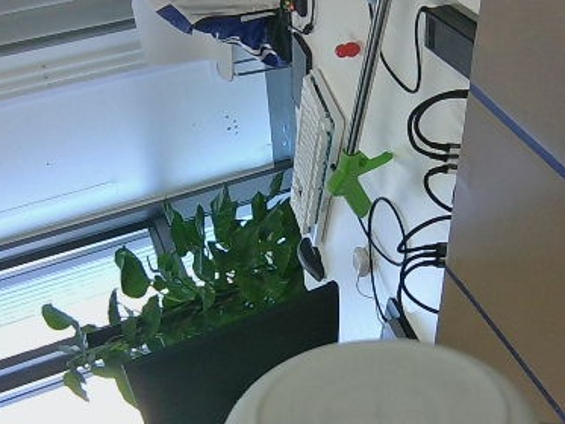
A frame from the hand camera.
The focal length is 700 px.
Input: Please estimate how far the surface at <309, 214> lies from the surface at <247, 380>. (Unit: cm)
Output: Approximately 48.1 centimeters
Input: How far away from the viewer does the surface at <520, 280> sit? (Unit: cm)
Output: Approximately 65.3 centimeters
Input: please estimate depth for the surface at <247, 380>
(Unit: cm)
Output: Approximately 107.2 centimeters
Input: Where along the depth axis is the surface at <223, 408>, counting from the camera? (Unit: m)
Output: Approximately 1.091 meters
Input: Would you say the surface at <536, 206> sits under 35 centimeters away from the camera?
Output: No
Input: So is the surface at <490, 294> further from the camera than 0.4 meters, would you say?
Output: Yes
